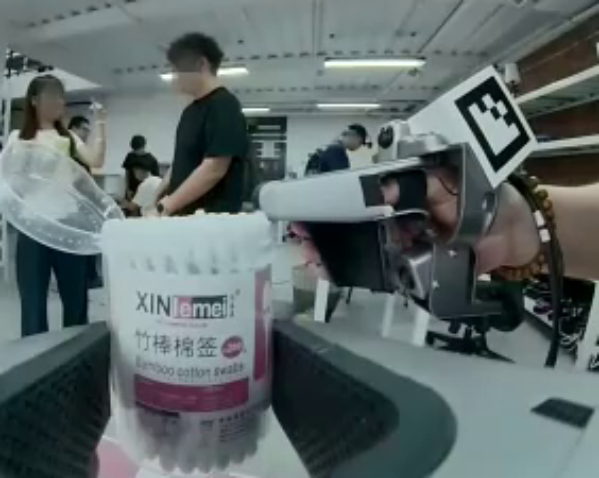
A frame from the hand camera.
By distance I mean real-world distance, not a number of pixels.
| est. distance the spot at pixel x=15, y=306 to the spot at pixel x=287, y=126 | 5.01 m |
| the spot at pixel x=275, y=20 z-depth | 3.10 m |
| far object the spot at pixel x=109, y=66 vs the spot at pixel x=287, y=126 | the spot at pixel x=287, y=126 |
